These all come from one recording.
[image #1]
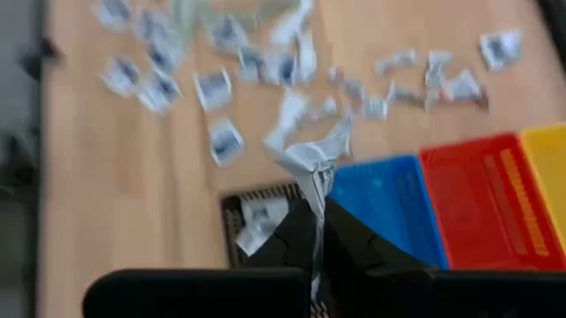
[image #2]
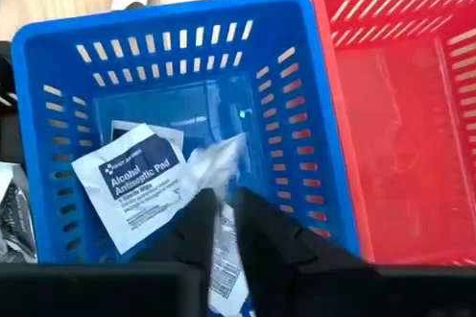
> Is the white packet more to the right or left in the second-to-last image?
Right
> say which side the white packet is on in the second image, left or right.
Left
